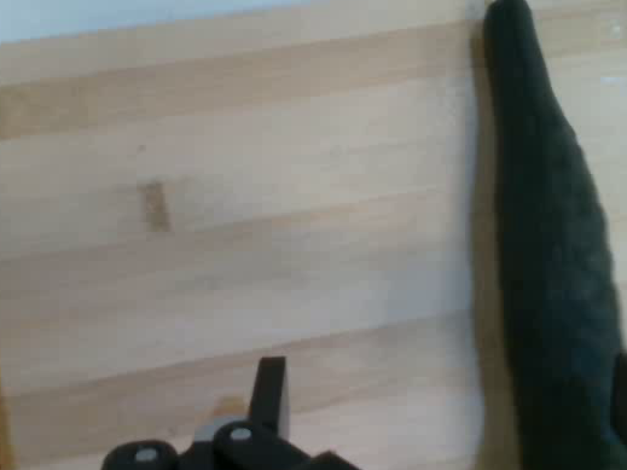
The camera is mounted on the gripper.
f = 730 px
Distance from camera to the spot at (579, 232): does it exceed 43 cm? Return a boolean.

false

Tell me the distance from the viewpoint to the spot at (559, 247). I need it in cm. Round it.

26 cm

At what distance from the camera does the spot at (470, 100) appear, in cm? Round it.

30 cm

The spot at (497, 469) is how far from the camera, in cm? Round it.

24 cm

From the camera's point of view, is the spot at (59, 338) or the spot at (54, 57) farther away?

the spot at (54, 57)

